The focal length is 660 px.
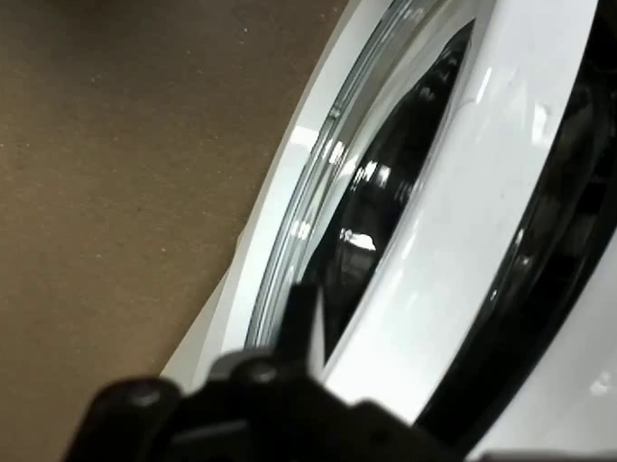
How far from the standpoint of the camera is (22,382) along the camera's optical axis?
116.3 cm

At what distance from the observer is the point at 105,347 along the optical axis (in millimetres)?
1141

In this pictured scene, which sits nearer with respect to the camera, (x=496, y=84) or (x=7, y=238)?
(x=496, y=84)

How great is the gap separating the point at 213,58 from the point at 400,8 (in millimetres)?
477

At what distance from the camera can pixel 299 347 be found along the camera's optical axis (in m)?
0.13

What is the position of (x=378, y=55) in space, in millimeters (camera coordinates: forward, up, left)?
(542, 145, -58)

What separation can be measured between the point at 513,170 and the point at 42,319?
100.5 centimetres

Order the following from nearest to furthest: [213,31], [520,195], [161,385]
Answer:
1. [161,385]
2. [520,195]
3. [213,31]

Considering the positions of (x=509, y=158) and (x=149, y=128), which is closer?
(x=509, y=158)

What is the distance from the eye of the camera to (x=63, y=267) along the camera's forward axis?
3.509 ft

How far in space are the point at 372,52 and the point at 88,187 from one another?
2.001 feet

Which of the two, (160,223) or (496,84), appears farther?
(160,223)

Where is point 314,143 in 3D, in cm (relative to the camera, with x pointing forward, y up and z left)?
(56.1, 7.4, -0.6)

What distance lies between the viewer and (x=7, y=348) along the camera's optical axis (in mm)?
1131

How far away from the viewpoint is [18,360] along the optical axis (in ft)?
3.75

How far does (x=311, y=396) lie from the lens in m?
0.11

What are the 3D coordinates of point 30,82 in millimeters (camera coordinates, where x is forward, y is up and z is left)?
(950, 204, 377)

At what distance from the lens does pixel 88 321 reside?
1.12 m

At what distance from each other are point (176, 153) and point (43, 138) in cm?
18.2

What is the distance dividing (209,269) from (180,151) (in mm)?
201

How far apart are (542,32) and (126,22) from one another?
76.7 centimetres

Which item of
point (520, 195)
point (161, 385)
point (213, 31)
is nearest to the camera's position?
point (161, 385)

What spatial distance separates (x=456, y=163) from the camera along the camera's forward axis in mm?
255
